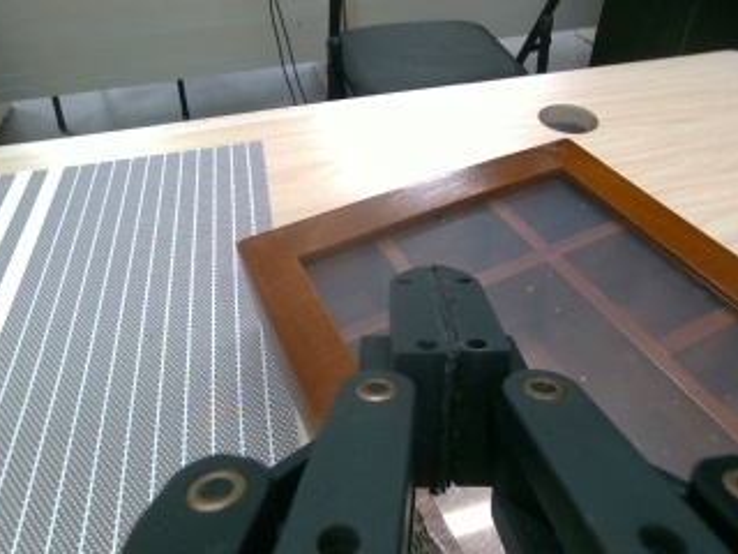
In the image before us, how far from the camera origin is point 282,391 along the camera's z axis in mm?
244

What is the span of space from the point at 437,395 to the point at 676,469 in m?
0.128

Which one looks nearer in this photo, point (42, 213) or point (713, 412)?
point (713, 412)

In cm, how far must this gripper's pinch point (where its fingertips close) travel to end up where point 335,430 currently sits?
5.5

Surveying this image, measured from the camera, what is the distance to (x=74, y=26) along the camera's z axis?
4.086 feet

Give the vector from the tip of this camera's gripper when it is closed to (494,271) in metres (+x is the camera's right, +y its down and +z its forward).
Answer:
(0.044, -0.010, 0.111)

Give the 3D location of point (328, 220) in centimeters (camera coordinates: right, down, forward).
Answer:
(-1.9, -2.7, 24.1)

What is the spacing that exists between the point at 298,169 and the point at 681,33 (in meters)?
1.259

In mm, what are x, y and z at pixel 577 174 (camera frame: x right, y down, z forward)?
(111, -55, 263)

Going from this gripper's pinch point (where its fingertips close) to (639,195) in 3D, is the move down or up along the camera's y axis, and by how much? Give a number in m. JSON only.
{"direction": "up", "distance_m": 0.049}

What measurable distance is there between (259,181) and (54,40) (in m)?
1.252

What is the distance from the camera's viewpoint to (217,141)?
406 millimetres

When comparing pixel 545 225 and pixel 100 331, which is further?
pixel 100 331

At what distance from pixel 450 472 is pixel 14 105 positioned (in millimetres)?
2262

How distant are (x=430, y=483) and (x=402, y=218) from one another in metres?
0.172

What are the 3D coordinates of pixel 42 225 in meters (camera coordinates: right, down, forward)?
(-0.218, -0.035, 0.338)

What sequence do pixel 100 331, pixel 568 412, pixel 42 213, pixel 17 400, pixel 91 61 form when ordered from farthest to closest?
1. pixel 91 61
2. pixel 42 213
3. pixel 100 331
4. pixel 17 400
5. pixel 568 412

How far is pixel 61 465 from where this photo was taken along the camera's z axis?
221 mm

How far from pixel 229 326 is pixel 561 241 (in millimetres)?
176

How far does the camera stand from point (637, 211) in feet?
0.788

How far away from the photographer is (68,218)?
343 mm

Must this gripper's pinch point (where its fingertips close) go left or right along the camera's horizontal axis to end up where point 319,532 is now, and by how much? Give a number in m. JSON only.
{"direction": "left", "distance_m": 0.017}

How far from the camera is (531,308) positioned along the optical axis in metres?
0.209

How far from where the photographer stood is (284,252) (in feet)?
0.745

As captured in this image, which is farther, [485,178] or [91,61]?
[91,61]

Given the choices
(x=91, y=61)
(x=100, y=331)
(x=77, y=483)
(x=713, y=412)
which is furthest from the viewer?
(x=91, y=61)

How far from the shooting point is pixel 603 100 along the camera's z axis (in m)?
0.438
